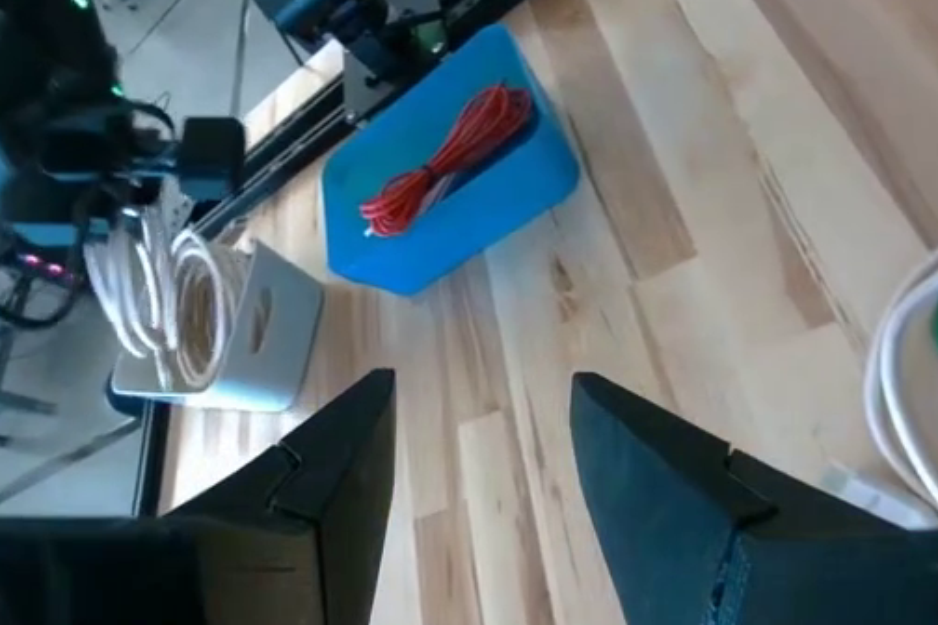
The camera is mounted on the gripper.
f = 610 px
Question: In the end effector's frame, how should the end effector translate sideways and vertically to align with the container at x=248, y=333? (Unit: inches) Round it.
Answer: 6 inches to the left, then 5 inches down

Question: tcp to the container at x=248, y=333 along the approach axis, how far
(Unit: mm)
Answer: 341 millimeters

